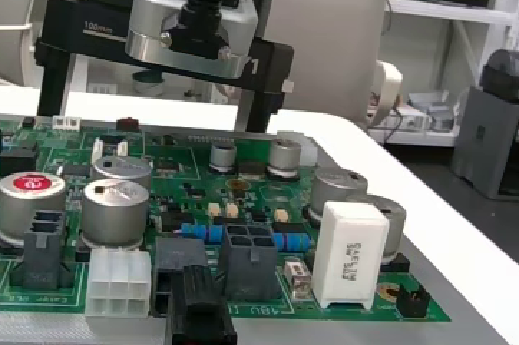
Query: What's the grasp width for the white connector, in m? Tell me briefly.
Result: Looks like 0.014m.
